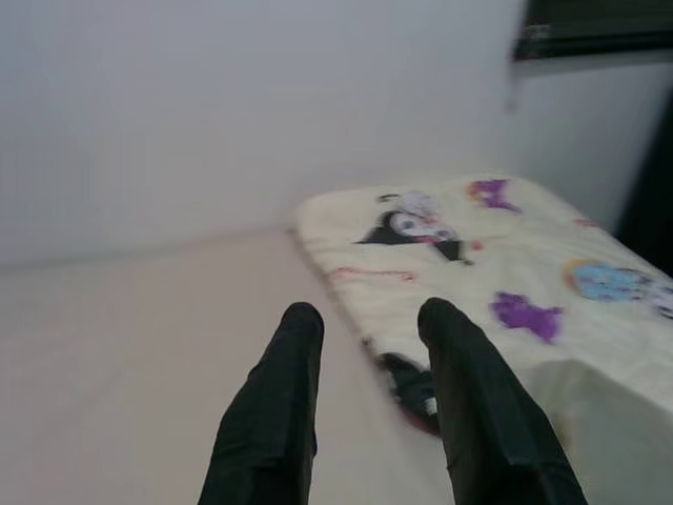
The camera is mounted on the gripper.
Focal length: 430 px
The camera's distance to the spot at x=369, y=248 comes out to 78.3 cm.
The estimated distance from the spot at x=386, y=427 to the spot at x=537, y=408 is 50.1 cm.
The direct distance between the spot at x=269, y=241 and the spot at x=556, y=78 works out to 74.7 cm.
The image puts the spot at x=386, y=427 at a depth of 53.2 cm.
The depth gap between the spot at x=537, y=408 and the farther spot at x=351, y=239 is 74.2 cm.
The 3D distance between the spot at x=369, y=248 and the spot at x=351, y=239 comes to 4.6 cm.
